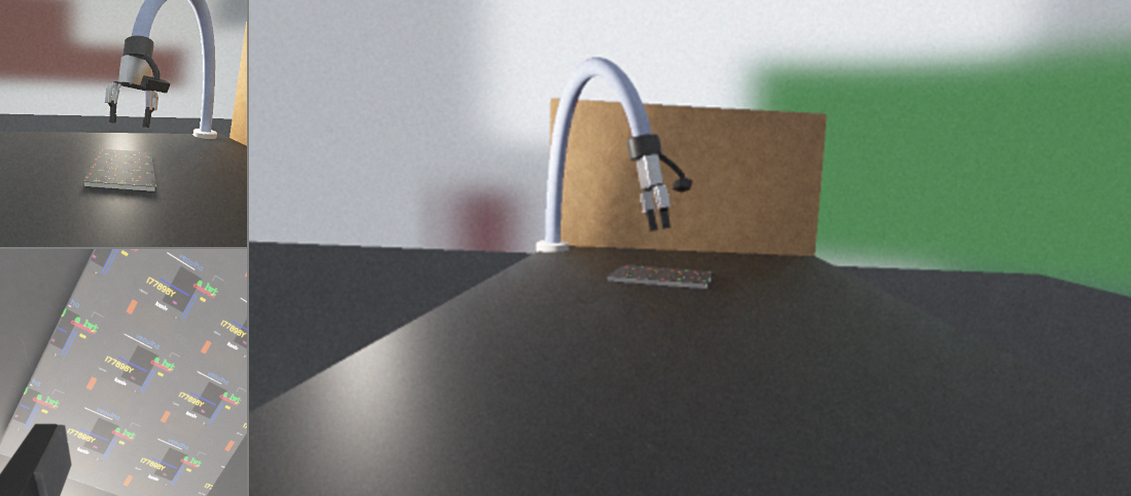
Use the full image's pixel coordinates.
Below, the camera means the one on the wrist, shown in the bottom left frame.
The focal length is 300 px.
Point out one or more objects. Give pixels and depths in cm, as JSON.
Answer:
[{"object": "book", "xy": [177, 345], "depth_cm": 18.8}]

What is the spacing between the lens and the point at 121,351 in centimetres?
18.8

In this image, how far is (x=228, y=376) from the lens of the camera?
0.20 meters

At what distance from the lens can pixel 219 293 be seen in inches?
7.05

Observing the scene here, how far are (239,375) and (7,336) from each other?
0.15 m

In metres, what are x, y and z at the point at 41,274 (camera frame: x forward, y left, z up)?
(0.184, 0.047, 0.057)

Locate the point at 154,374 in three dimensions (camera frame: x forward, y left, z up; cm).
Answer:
(19.3, -2.0, -0.1)

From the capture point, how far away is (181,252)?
171 millimetres

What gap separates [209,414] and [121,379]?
0.07m

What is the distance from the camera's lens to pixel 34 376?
0.624 ft

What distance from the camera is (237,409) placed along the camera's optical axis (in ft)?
0.67

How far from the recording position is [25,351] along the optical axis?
0.648 feet

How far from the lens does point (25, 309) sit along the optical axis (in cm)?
19.0
